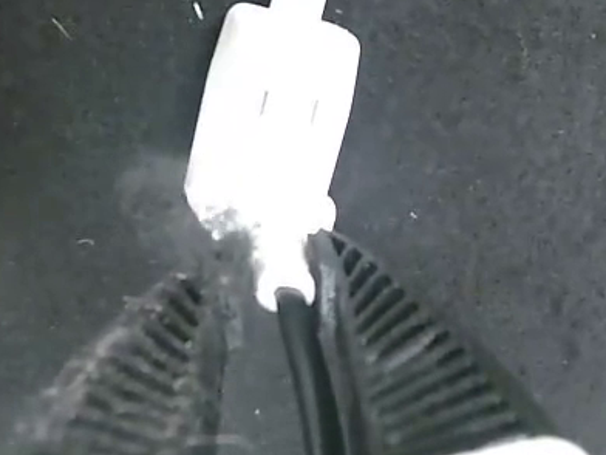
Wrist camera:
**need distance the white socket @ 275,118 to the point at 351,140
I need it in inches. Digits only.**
1.4

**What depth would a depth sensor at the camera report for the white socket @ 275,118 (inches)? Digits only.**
5.6

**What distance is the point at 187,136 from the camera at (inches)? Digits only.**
6.6

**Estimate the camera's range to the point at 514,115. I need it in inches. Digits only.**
6.9

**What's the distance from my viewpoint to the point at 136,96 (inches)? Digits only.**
6.4

